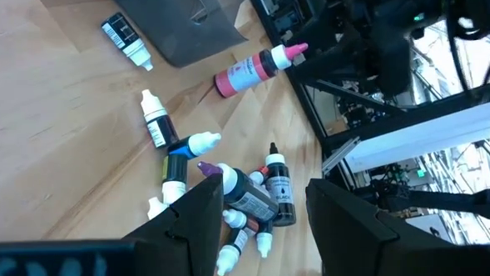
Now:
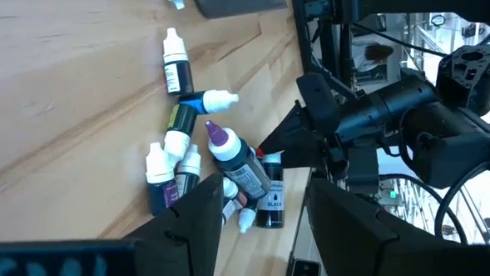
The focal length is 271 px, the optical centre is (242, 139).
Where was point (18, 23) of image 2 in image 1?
[8, 132]
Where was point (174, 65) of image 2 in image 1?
[155, 122]
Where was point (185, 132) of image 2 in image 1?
[179, 180]
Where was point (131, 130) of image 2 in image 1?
[128, 192]
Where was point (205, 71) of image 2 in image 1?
[187, 116]
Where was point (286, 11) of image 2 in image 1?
[257, 34]
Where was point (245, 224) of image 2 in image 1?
[265, 249]
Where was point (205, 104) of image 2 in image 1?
[191, 149]
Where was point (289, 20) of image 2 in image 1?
[262, 40]
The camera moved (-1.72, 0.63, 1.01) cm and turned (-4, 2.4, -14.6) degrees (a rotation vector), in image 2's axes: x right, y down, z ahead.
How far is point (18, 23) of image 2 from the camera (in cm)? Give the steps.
Same point in image 1: (8, 132)
Lens distortion: small
Corrected for the turn = (8, 132) rotated by (4, -2.4, 14.6) degrees = (-3, 49)
Disparity in y = 49 - 23 = 26 px
Pixels from centre = 49 - 139 = -90 px
Depth = (focal length * move down - pixels from centre * move ahead) / disparity = (271 * 0.63 - (-90) * 1.01) / 26 = (170.73 - (-90.9)) / 26 = 261.63 / 26 = 10.1 cm
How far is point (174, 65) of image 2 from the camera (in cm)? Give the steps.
Same point in image 1: (155, 122)
Lens distortion: small
Corrected for the turn = (155, 122) rotated by (4, -2.4, 14.6) degrees = (151, 79)
Disparity in x = 151 - 174 = -23 px
Pixels from centre = 151 - 242 = -91 px
Depth = (focal length * move right - pixels from centre * move ahead) / disparity = (271 * (-1.72) - (-91) * 1.01) / (-23) = (-466.12 - (-91.91)) / (-23) = -374.21 / (-23) = 16.3 cm
